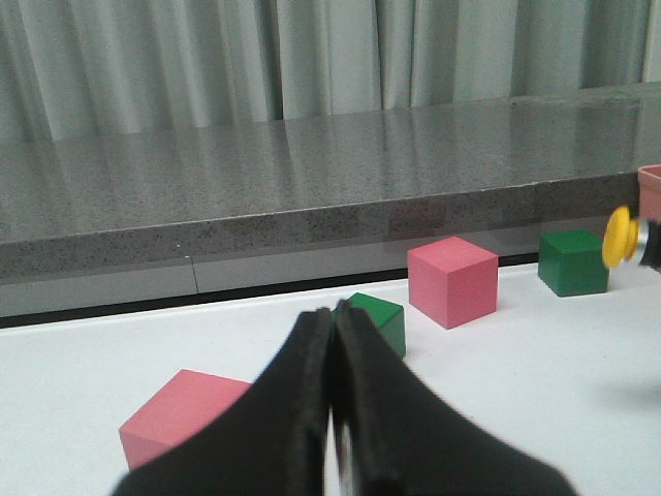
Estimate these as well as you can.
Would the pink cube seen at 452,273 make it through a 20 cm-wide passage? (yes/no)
Yes.

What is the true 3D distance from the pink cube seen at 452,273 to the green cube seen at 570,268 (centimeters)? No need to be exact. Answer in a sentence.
Measured point to point, the pink cube seen at 452,273 and the green cube seen at 570,268 are 13 cm apart.

